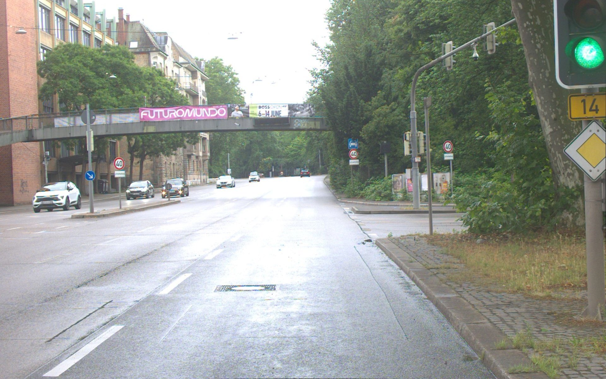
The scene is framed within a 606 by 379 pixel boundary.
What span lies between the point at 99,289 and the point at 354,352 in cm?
635

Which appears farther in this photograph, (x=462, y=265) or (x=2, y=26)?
(x=2, y=26)

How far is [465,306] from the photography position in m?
11.6

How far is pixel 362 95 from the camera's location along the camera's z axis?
63281mm

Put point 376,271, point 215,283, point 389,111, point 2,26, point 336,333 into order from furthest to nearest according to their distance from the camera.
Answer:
point 2,26
point 389,111
point 376,271
point 215,283
point 336,333

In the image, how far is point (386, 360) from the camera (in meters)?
8.97

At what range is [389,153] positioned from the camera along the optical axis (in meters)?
62.4

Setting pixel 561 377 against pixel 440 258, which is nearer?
pixel 561 377

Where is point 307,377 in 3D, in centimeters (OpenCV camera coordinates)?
(5, 145, 826)

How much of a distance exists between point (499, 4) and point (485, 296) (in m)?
47.9

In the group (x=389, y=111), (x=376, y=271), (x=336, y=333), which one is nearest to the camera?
(x=336, y=333)

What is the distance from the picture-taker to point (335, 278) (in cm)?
1611

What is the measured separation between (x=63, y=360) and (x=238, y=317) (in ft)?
9.40

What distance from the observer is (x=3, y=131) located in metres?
67.7

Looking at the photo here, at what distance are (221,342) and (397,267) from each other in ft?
26.0

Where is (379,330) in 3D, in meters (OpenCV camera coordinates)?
(0.78, 1.43, 10.74)

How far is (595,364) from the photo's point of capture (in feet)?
26.4

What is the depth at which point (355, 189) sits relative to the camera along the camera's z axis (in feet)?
228

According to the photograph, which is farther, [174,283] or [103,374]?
[174,283]

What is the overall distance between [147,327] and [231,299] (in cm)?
269

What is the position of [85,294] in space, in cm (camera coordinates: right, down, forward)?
(-285, 143, 1429)

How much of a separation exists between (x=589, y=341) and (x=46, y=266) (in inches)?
496

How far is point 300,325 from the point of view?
11052mm
